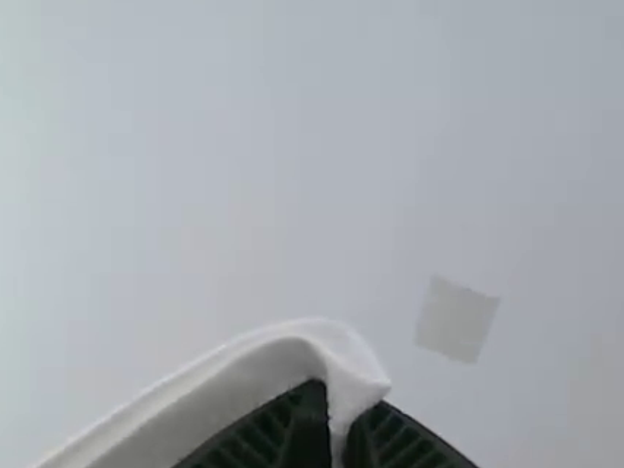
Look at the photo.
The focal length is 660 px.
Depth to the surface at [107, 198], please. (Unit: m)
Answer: 0.620
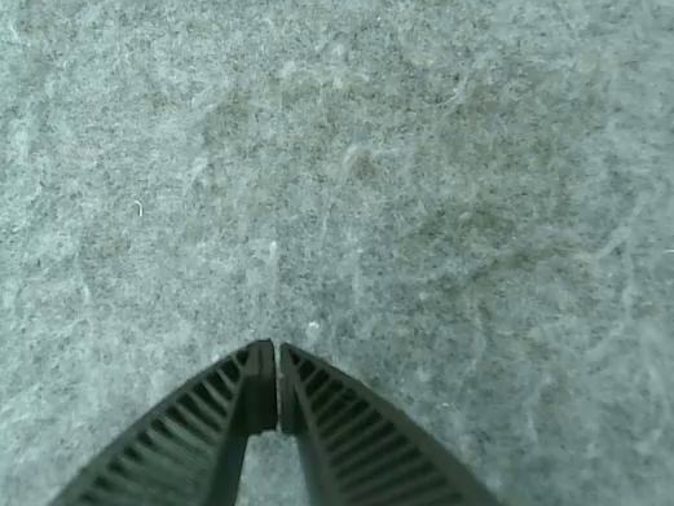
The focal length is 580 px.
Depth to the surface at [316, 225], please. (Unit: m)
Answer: 0.168
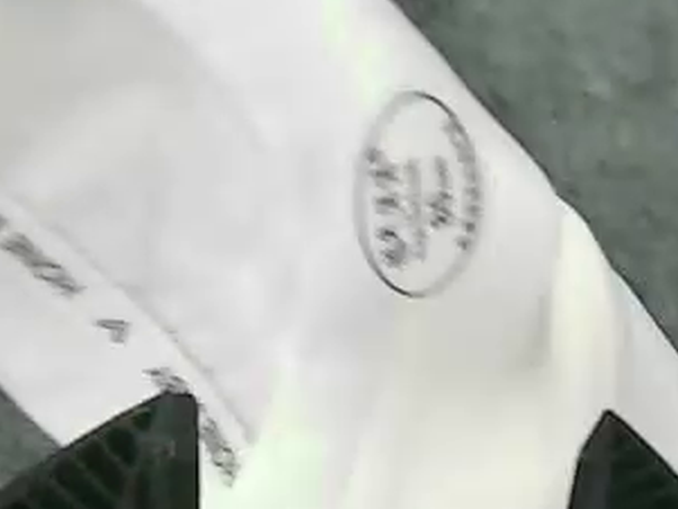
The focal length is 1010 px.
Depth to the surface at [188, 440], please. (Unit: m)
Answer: 0.121
